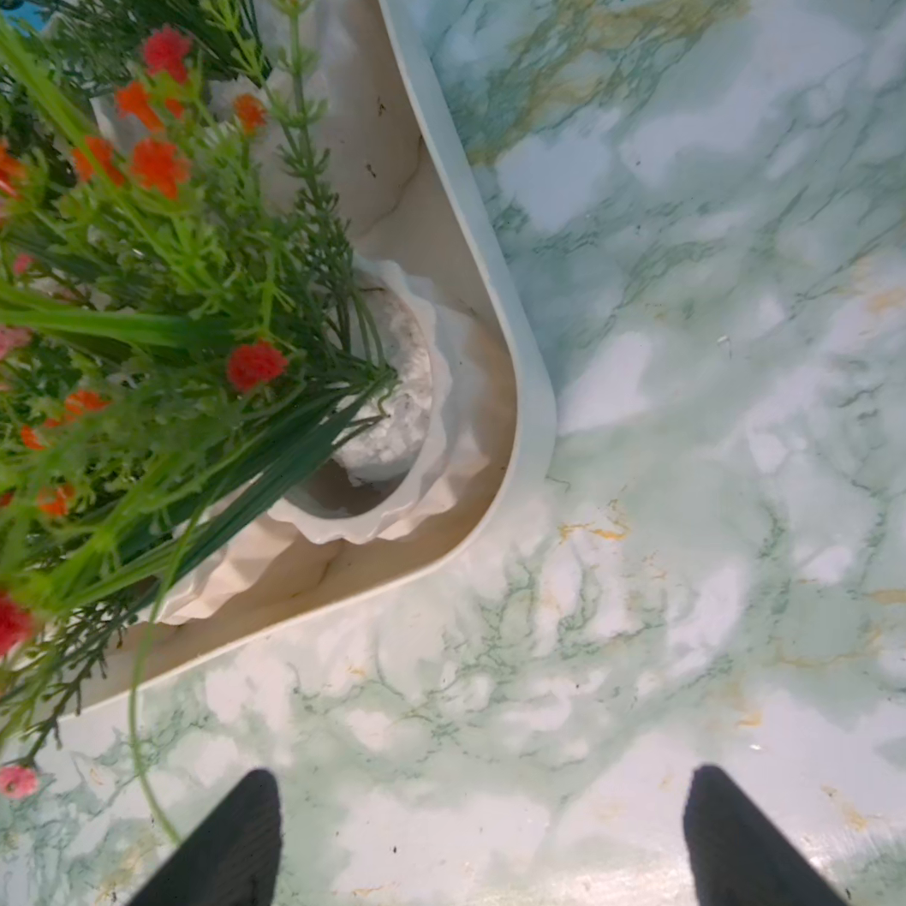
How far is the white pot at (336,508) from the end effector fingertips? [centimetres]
approx 10.4 cm
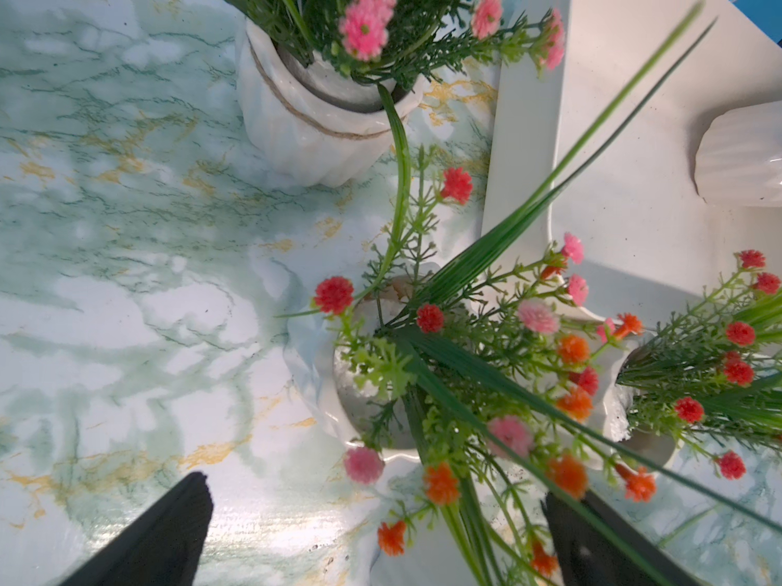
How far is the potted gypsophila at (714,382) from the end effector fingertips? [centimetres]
approx 18.7 cm
